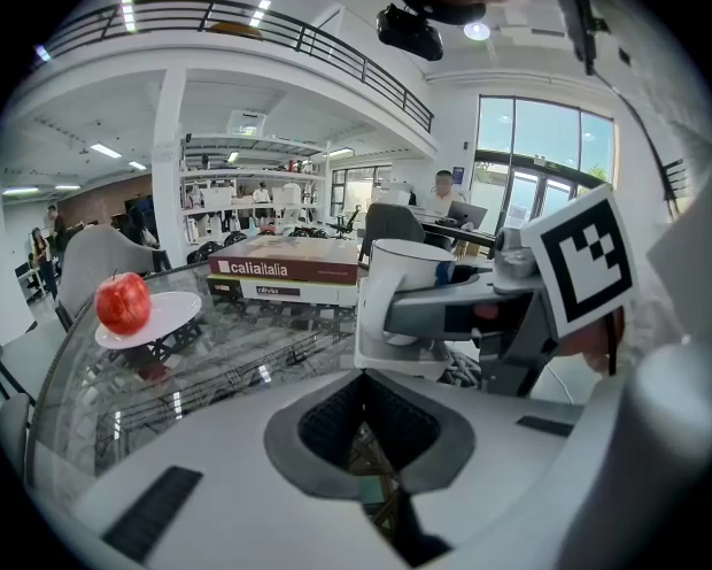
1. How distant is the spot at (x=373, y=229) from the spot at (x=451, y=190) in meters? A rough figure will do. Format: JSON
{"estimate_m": 1.2}
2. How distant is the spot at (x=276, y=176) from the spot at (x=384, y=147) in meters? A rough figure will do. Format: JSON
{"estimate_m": 3.8}
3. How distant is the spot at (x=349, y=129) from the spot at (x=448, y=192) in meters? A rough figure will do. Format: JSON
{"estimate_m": 3.3}
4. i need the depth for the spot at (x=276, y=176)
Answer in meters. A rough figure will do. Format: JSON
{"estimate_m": 2.0}
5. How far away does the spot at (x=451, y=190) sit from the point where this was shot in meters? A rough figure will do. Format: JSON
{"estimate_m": 1.6}
